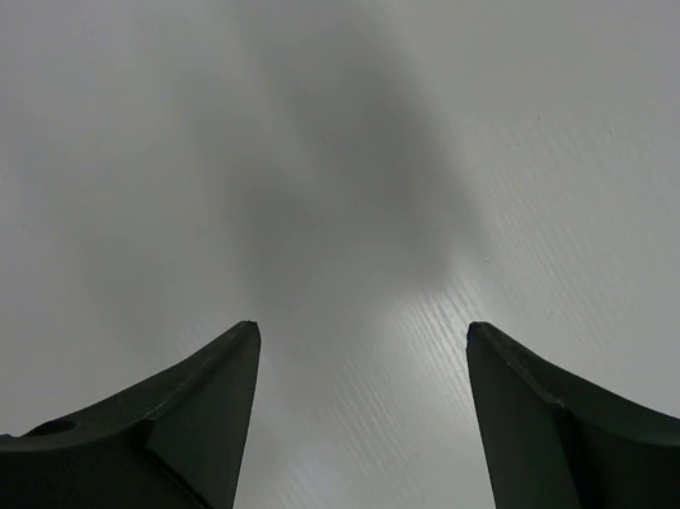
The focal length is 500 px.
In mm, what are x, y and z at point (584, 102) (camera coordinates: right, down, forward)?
(125, -78, 249)

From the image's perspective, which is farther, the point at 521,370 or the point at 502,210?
the point at 502,210

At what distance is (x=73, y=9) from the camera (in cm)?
26.4

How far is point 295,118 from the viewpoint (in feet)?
0.860

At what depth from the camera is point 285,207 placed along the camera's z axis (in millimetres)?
269

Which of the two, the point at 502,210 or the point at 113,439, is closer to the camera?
the point at 113,439

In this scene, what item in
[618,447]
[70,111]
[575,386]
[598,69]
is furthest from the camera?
[70,111]

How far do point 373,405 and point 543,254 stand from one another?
12.5cm

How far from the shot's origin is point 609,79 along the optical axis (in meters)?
0.246

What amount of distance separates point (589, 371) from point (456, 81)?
0.567 feet

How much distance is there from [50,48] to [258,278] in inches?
6.32

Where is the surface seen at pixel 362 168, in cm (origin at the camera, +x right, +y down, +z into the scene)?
(1.2, -4.5, 26.3)

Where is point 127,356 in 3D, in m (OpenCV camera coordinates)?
(-0.119, 0.057, 0.287)

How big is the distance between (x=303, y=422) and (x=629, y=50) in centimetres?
26.4

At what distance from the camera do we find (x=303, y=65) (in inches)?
10.17

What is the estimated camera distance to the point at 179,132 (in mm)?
268

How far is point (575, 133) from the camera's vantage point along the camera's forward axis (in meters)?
0.251

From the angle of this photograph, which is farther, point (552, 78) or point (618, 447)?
point (552, 78)

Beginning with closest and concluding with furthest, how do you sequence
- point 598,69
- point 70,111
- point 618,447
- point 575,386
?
point 618,447
point 575,386
point 598,69
point 70,111

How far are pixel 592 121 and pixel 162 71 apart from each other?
22.4 cm

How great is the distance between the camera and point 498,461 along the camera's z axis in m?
0.112

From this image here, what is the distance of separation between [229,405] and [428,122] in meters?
0.189

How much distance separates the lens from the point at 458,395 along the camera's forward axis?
0.275 m
